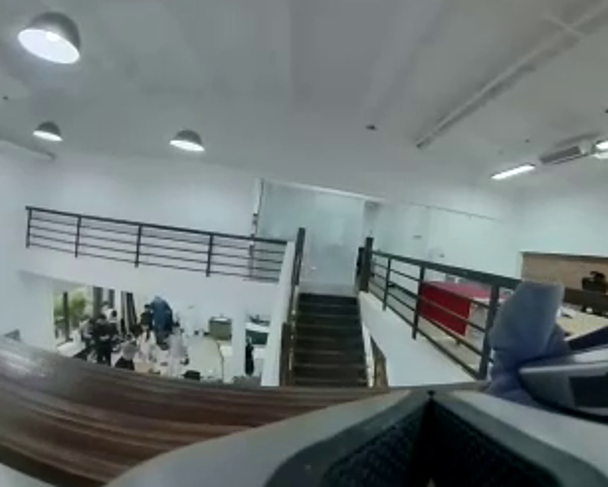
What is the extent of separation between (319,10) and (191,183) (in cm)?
456.8

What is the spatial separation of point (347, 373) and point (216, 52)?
548.4 cm

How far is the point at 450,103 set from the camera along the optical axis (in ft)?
14.145

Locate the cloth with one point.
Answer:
(531,323)

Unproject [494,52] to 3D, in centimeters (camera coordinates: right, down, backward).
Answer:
(208.2, -240.8, -275.2)

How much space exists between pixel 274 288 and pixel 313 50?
4.497 m

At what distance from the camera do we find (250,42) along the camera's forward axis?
409.5 centimetres

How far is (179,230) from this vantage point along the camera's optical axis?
257.83 inches

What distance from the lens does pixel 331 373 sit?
4.879 m

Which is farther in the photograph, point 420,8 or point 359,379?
point 359,379

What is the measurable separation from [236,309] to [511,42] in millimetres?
6571

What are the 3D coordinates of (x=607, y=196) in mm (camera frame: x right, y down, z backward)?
(5293, -913, -3492)

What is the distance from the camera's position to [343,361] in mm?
5079

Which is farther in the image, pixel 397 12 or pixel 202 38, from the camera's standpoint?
pixel 202 38

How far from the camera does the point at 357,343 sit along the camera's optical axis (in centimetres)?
538.8

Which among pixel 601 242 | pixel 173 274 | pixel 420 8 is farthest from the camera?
pixel 173 274

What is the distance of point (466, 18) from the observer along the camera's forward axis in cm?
246.3

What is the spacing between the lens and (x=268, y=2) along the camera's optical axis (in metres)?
3.202
